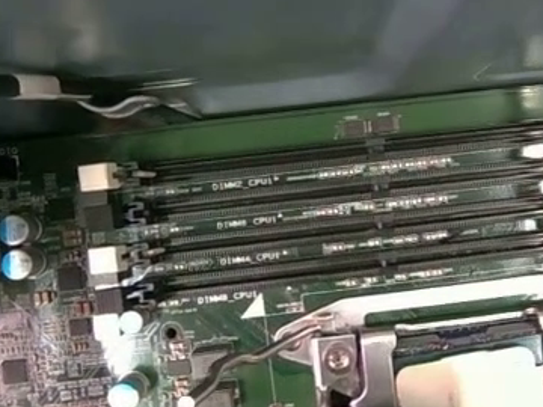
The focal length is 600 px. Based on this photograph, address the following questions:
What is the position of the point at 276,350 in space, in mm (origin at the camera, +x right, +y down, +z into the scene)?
(2, 40, 164)

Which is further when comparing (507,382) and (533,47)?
(507,382)

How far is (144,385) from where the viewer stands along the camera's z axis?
0.166m

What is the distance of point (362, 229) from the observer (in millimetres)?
162

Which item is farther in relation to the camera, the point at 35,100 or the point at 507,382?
the point at 507,382

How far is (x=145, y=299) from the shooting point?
15.2 cm

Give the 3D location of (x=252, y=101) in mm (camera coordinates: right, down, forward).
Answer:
(-5, -27, 162)

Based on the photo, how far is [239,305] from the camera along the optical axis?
0.544ft

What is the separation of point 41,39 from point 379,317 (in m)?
0.106

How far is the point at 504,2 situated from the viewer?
0.093 m

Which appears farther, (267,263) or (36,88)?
(267,263)

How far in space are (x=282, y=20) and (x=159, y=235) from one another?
81 millimetres

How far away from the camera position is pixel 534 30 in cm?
11.1

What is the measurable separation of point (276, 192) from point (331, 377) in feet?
0.171

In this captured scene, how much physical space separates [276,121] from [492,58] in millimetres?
59

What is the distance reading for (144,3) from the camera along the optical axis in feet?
0.290

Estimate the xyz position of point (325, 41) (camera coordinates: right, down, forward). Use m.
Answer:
(0.010, -0.031, 0.114)

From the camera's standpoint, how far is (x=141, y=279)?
0.513 feet

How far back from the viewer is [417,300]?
0.161 m

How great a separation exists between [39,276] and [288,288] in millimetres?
67

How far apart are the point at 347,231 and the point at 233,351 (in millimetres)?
45
